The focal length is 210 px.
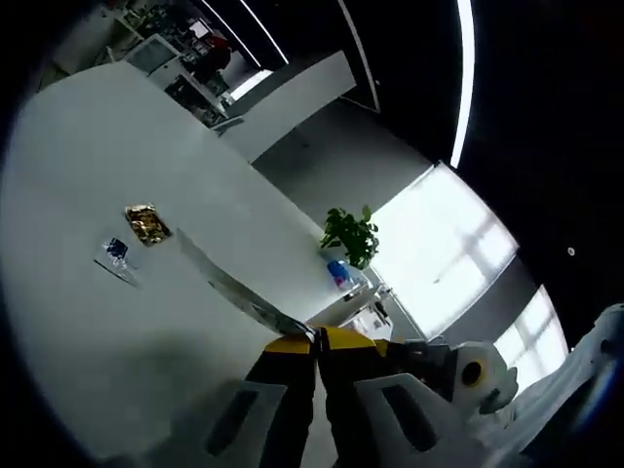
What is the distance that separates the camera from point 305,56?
93.83 inches

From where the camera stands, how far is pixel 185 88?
196.5 cm

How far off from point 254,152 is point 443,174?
2.87 metres

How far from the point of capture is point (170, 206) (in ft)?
0.92

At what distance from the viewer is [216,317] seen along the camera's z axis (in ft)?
0.75

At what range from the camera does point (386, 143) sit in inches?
116.35

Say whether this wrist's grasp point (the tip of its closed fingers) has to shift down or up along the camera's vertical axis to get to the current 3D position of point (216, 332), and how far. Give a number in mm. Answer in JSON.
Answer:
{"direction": "down", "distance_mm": 71}

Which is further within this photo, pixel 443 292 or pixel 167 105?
pixel 443 292

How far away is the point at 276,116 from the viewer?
261.8cm

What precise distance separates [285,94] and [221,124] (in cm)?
141.8

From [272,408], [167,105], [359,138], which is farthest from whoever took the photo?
[359,138]

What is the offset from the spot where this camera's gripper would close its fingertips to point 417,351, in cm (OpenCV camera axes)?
(10.7, 7.0, 4.3)

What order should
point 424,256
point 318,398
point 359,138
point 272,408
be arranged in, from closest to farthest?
point 272,408 < point 318,398 < point 424,256 < point 359,138

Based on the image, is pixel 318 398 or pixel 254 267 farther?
pixel 254 267

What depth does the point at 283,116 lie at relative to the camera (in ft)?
8.77

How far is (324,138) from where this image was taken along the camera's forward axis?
3.41 m

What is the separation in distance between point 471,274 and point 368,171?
2077 millimetres

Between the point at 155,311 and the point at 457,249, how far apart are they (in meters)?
2.85

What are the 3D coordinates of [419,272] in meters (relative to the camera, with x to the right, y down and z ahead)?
(1.297, 0.484, 2.311)

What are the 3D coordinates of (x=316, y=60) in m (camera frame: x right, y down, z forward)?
(0.010, -2.497, 2.208)

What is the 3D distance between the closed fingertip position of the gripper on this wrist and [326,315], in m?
0.18

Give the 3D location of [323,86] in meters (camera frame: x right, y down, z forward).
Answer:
(0.113, -2.224, 2.539)

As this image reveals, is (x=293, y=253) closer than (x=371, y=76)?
Yes

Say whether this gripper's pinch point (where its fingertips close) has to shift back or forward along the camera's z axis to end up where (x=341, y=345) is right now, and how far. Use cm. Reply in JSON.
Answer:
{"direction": "back", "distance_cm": 4.3}

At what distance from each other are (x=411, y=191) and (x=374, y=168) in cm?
65.8

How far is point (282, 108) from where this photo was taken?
255.8 centimetres

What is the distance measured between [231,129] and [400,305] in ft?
10.41
